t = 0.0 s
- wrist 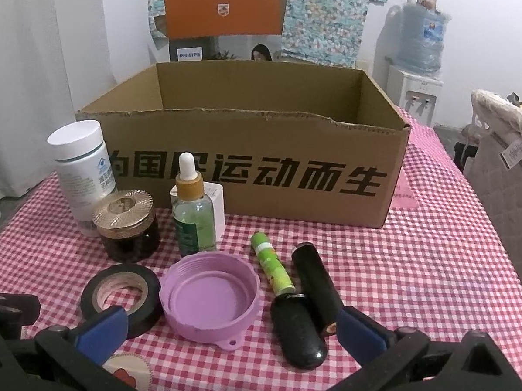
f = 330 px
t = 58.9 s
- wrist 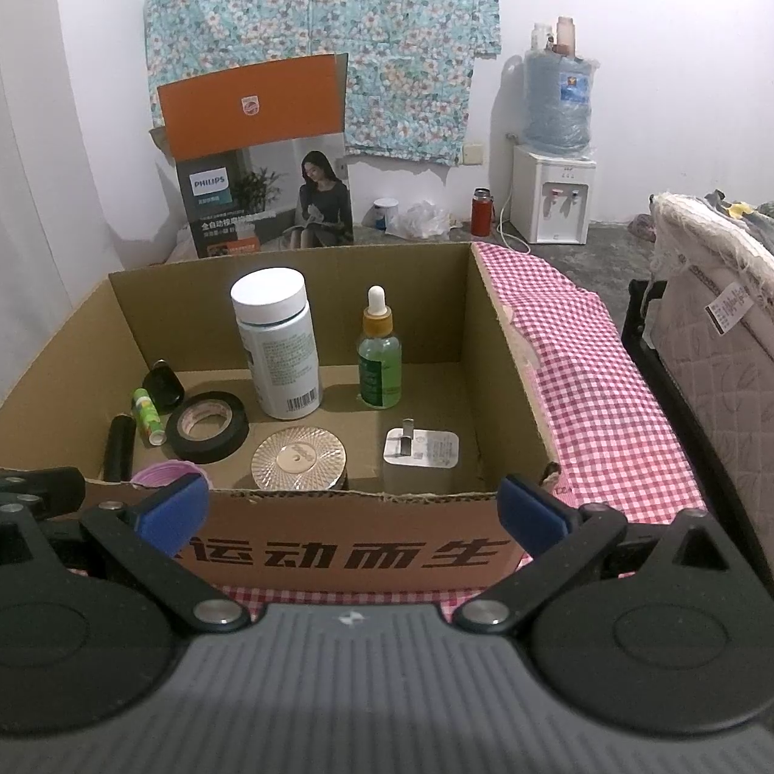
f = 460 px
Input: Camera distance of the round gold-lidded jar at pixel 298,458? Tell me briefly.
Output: About 0.274 m.
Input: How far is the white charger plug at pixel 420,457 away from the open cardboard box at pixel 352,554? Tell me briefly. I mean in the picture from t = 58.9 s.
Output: About 0.077 m, straight-line.
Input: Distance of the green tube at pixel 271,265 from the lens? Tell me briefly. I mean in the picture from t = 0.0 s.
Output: Roughly 0.261 m from the viewpoint.
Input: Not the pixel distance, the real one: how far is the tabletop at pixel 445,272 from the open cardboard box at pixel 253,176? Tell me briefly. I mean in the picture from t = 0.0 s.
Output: 0.208 m or so.
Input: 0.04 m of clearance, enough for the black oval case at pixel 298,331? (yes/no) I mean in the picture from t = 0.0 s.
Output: Yes.
